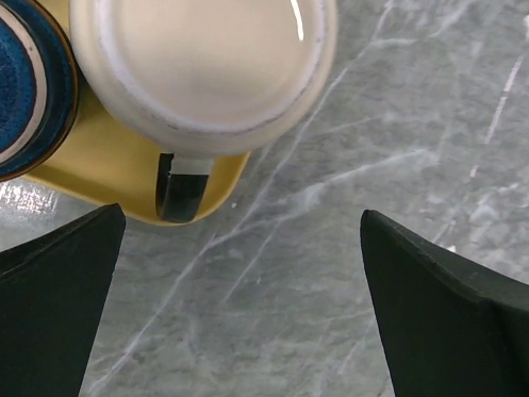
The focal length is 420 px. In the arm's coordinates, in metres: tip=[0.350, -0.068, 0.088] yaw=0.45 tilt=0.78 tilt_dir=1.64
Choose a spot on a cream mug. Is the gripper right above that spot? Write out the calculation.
Cream mug: at (204, 21)
Going straight down, the gripper lands at: (195, 177)
Offset right in the picture ≈ -0.015 m (measured parallel to the ground, though from here the point appears right of the landing spot)
Offset up in the picture ≈ 0.064 m
Picture right, in the arm's axes = (cos(yaw), sin(yaw)) = (cos(0.45), sin(0.45)) = (0.900, 0.435)
Picture up, in the arm's axes = (-sin(yaw), cos(yaw)) = (-0.435, 0.900)
Move = offset right × picture right + offset up × picture up = -0.015 × (0.900, 0.435) + 0.064 × (-0.435, 0.900) = (-0.041, 0.051) m
Target = tip + move = (0.350, -0.068) + (-0.041, 0.051) = (0.309, -0.017) m
Length of the move = √((-0.041)² + 0.051²) = 0.065 m
Lined up (within 0.02 m)? 0.065 ≥ 0.02, so no
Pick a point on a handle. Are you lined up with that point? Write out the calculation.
Handle: at (183, 175)
Going straight down, the gripper lands at: (195, 177)
Offset right in the picture ≈ -0.020 m
Offset up in the picture ≈ 0.016 m
Picture right, in the arm's axes = (cos(yaw), sin(yaw)) = (cos(0.45), sin(0.45)) = (0.900, 0.435)
Picture up, in the arm's axes = (-sin(yaw), cos(yaw)) = (-0.435, 0.900)
Move = offset right × picture right + offset up × picture up = -0.020 × (0.900, 0.435) + 0.016 × (-0.435, 0.900) = (-0.025, 0.006) m
Target = tip + move = (0.350, -0.068) + (-0.025, 0.006) = (0.325, -0.062) m
Length of the move = √((-0.025)² + 0.006²) = 0.026 m
Lined up (within 0.02 m)? 0.026 ≥ 0.02, so no
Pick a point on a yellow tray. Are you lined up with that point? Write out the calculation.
Yellow tray: at (104, 164)
Going straight down, the gripper lands at: (195, 177)
Offset right in the picture ≈ -0.044 m
Offset up in the picture ≈ 0.009 m
Picture right, in the arm's axes = (cos(yaw), sin(yaw)) = (cos(0.45), sin(0.45)) = (0.900, 0.435)
Picture up, in the arm's axes = (-sin(yaw), cos(yaw)) = (-0.435, 0.900)
Move = offset right × picture right + offset up × picture up = -0.044 × (0.900, 0.435) + 0.009 × (-0.435, 0.900) = (-0.044, -0.011) m
Target = tip + move = (0.350, -0.068) + (-0.044, -0.011) = (0.306, -0.079) m
Length of the move = √((-0.044)² + (-0.011)²) = 0.045 m
Lined up (within 0.02 m)? 0.045 ≥ 0.02, so no
